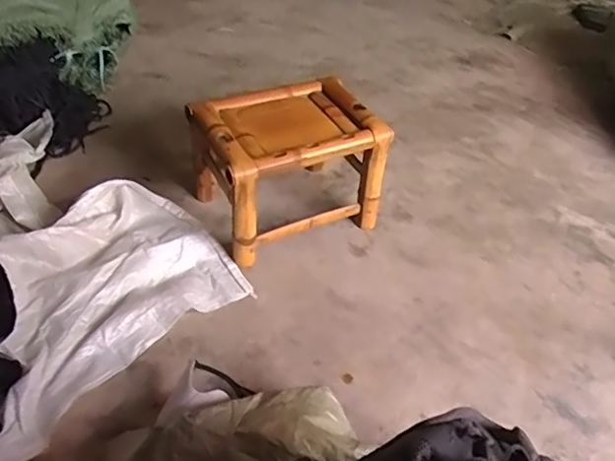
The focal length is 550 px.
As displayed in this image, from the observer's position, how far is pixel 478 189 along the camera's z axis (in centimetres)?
146.5

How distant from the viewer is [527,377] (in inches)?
40.13

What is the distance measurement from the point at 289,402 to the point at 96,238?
0.600m

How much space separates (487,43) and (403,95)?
64.6cm

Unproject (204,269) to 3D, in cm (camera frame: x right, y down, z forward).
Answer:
(-21.8, 8.2, 116.1)

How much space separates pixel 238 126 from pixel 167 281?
360mm

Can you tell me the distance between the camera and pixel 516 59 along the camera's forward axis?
7.081 ft

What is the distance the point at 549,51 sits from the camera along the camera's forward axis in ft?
7.270

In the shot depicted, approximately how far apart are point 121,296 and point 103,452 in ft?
1.135

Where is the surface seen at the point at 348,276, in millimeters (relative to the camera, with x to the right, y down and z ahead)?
(89, 100, 1200)

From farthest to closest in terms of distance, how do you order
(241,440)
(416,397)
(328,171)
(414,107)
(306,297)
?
(414,107)
(328,171)
(306,297)
(416,397)
(241,440)

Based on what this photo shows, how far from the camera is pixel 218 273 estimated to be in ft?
3.781

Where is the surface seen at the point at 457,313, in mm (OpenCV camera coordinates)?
(314, 174, 1147)

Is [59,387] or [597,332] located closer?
[59,387]

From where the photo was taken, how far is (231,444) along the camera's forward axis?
2.480 ft

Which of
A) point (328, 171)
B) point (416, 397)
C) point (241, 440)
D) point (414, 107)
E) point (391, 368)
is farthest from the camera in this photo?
point (414, 107)

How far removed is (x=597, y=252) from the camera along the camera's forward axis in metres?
1.305

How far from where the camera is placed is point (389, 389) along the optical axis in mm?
926

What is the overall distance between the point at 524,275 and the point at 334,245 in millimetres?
441

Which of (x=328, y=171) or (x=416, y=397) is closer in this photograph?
(x=416, y=397)

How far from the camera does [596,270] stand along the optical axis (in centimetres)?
126.1

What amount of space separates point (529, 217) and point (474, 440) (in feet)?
3.145

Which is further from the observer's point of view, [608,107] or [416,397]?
[608,107]
